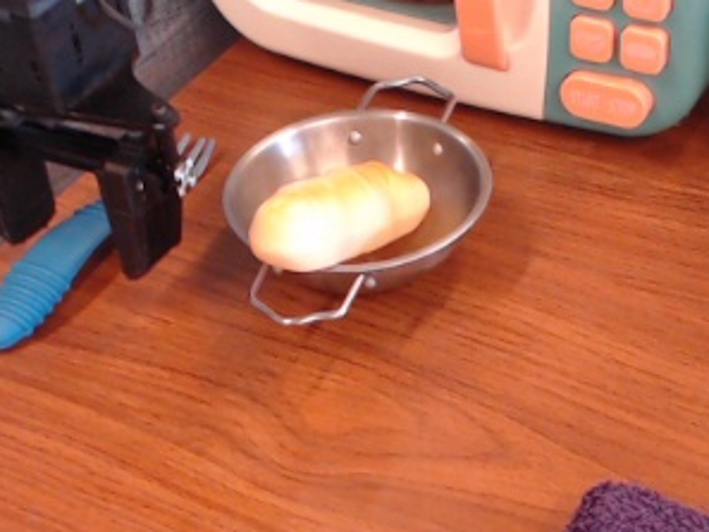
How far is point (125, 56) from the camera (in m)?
0.508
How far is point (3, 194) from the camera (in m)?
0.530
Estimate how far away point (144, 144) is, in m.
0.489
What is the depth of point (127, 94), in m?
0.492
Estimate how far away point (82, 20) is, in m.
0.482
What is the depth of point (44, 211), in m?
0.553
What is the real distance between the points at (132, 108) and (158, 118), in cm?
1.2
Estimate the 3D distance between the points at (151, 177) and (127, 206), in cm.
1.3
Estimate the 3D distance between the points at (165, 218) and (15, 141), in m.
0.058
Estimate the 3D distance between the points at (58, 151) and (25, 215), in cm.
4.6
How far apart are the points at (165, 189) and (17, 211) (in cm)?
7.8
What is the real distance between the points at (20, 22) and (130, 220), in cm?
7.3
